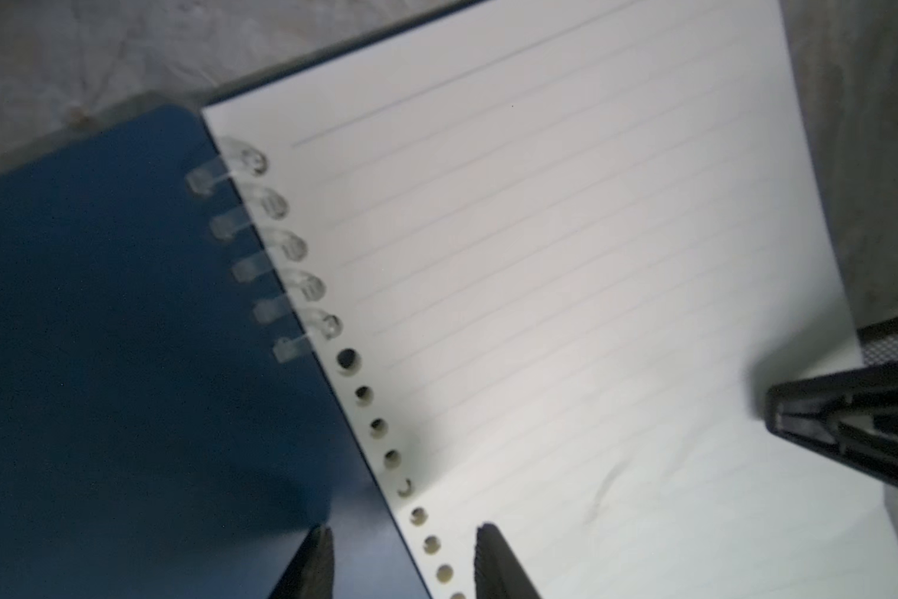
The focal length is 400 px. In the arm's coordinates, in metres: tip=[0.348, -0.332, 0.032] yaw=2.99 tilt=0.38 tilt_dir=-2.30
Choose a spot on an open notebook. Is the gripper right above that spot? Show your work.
Open notebook: at (58, 382)
Where the gripper would land: (387, 483)
Offset right in the picture ≈ -0.079 m
Offset up in the picture ≈ 0.034 m
Picture right, in the arm's axes = (cos(yaw), sin(yaw)) = (cos(2.99), sin(2.99)) = (-0.989, 0.151)
Picture up, in the arm's axes = (-sin(yaw), cos(yaw)) = (-0.151, -0.989)
Move = offset right · picture right + offset up · picture up = -0.079 · (-0.989, 0.151) + 0.034 · (-0.151, -0.989) = (0.073, -0.046) m
Goal = tip + move = (0.348, -0.332) + (0.073, -0.046) = (0.421, -0.378) m
Distance to move = √(0.073² + (-0.046)²) = 0.086 m
Lined up (within 0.02 m)? 0.086 ≥ 0.02, so no
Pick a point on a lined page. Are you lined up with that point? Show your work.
Lined page: at (579, 259)
Where the gripper would land: (387, 483)
Offset right in the picture ≈ 0.058 m
Offset up in the picture ≈ 0.060 m
Picture right, in the arm's axes = (cos(yaw), sin(yaw)) = (cos(2.99), sin(2.99)) = (-0.989, 0.151)
Picture up, in the arm's axes = (-sin(yaw), cos(yaw)) = (-0.151, -0.989)
Move = offset right · picture right + offset up · picture up = 0.058 · (-0.989, 0.151) + 0.060 · (-0.151, -0.989) = (-0.066, -0.051) m
Goal = tip + move = (0.348, -0.332) + (-0.066, -0.051) = (0.282, -0.383) m
Distance to move = √((-0.066)² + (-0.051)²) = 0.083 m
Lined up (within 0.02 m)? 0.083 ≥ 0.02, so no
